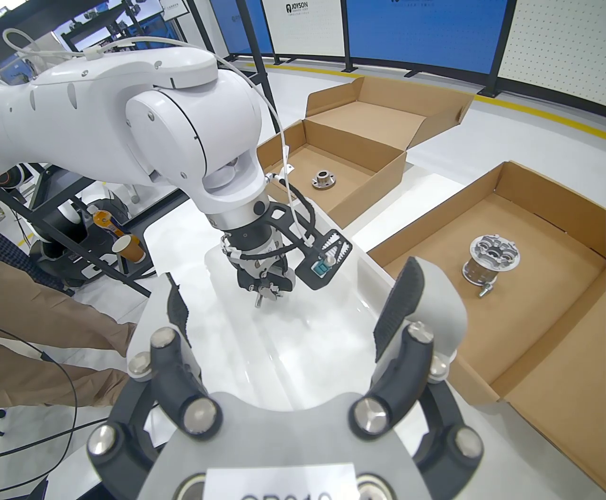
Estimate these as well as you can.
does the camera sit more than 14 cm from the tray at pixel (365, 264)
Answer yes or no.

yes

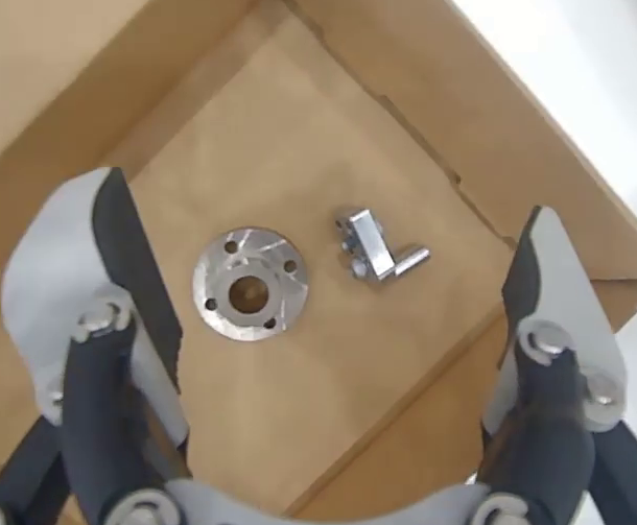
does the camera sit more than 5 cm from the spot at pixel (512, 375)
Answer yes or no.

yes

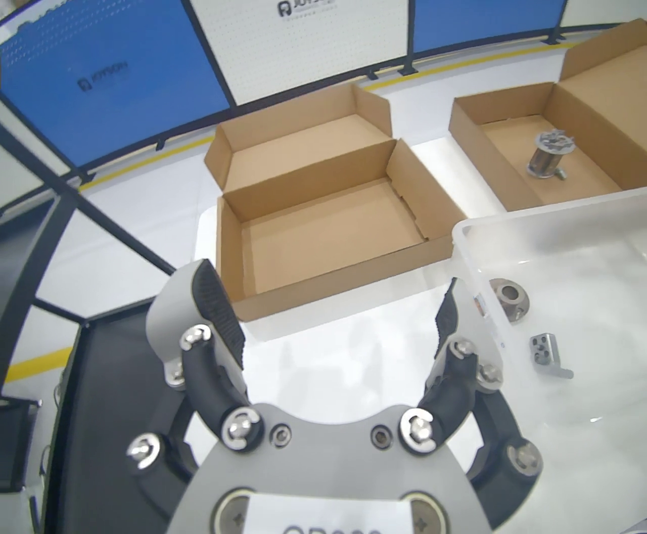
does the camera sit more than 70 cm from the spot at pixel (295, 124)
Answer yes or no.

no

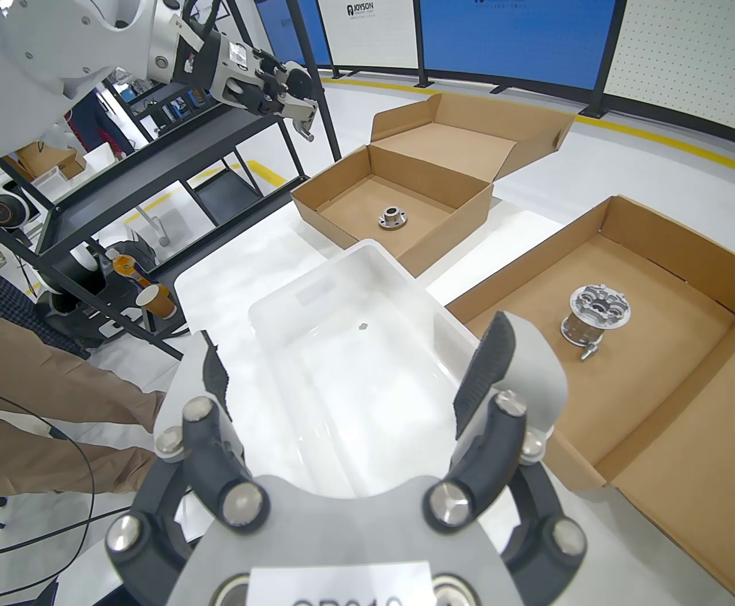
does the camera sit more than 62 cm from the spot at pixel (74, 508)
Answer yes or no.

yes

